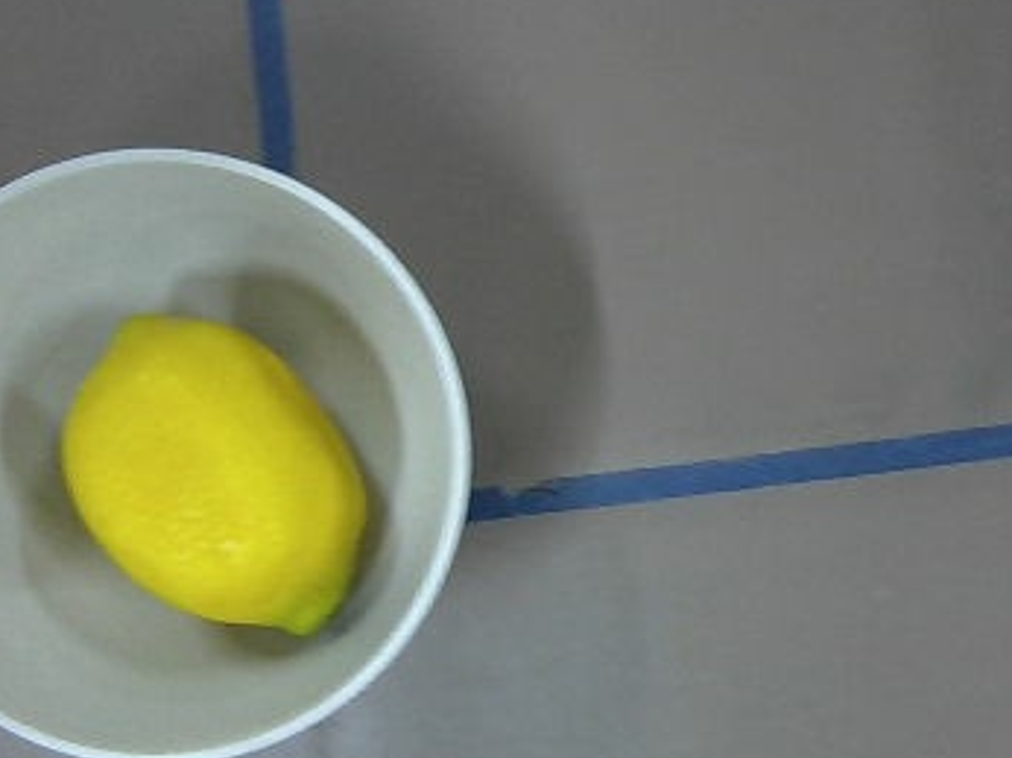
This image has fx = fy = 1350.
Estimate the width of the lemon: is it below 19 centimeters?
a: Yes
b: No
a
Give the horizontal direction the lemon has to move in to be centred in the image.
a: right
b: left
a
